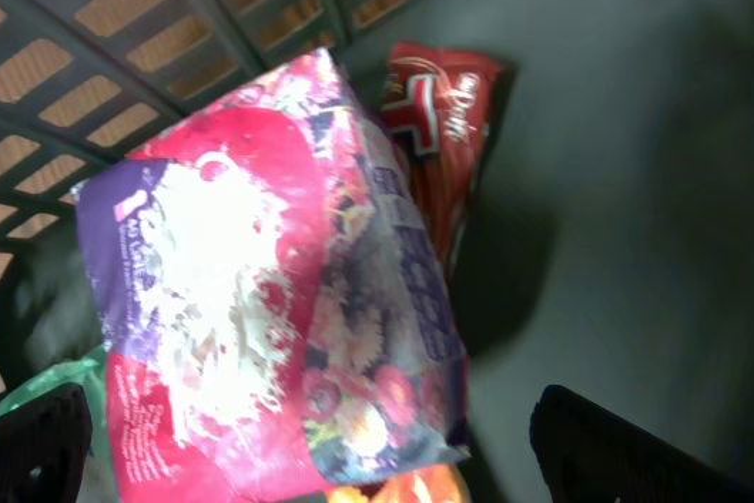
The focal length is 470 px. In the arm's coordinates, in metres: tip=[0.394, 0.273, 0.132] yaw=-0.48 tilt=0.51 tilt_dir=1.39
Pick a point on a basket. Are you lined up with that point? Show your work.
Basket: at (16, 83)
Where the gripper would land: (326, 373)
Offset right in the picture ~ -0.088 m
Offset up in the picture ~ 0.082 m
Picture right, in the arm's axes = (cos(yaw), sin(yaw)) = (cos(-0.48), sin(-0.48)) = (0.887, -0.462)
Picture up, in the arm's axes = (-sin(yaw), cos(yaw)) = (0.462, 0.887)
Move = offset right * picture right + offset up * picture up = -0.088 * (0.887, -0.462) + 0.082 * (0.462, 0.887) = (-0.040, 0.113) m
New position = tip + move = (0.394, 0.273) + (-0.040, 0.113) = (0.354, 0.386) m
Distance to move = sqrt((-0.040)**2 + 0.113**2) = 0.120 m
Lined up (within 0.02 m)? 0.120 >= 0.02, so no
